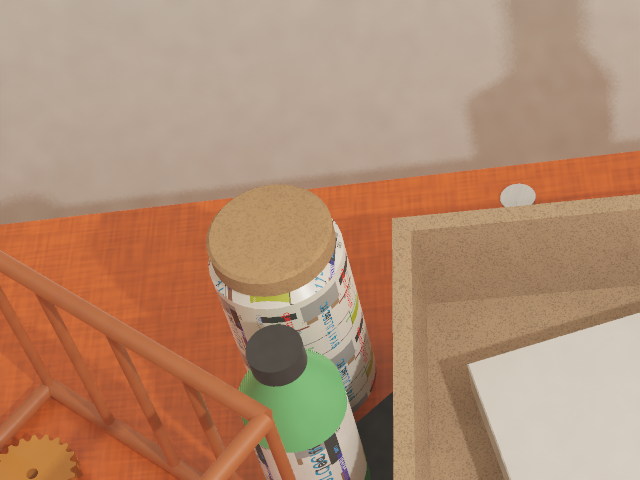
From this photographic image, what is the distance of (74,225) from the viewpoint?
1038mm

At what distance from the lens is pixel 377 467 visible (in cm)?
87.3

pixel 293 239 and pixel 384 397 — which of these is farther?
pixel 384 397

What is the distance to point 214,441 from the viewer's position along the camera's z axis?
80.0cm

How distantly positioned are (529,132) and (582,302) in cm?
44.9

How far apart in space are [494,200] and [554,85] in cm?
34.4

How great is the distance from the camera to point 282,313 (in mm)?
804

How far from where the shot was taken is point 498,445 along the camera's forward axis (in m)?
0.831

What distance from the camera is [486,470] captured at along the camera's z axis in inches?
33.69

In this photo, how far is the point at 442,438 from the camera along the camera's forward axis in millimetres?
874

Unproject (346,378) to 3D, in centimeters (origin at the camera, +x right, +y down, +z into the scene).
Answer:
(1.5, 8.0, 86.8)

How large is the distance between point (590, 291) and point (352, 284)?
16.8 centimetres

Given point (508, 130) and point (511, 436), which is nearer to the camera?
point (511, 436)

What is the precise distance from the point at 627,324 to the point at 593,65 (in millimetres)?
462

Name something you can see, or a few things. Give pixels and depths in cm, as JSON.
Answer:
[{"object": "jar", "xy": [291, 278], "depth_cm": 79.0}, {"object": "bottle", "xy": [303, 408], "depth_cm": 77.9}]

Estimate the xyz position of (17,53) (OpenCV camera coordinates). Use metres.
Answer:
(-0.255, -0.157, 1.274)

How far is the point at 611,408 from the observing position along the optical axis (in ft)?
2.732

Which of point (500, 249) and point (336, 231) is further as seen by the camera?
point (500, 249)
